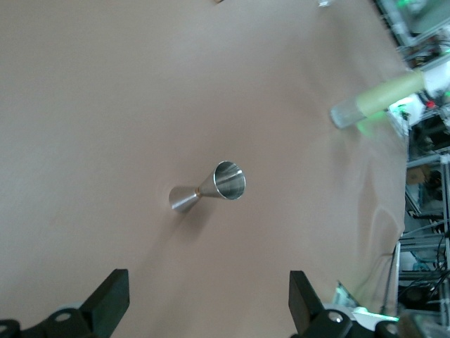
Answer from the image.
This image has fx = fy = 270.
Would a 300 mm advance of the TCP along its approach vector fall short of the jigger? No
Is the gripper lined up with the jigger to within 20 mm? No
